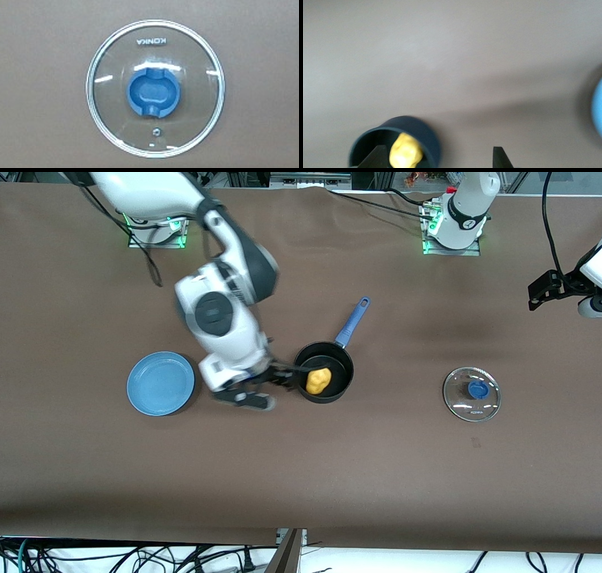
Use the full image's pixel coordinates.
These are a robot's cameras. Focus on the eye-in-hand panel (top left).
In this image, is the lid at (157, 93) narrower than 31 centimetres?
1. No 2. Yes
2. Yes
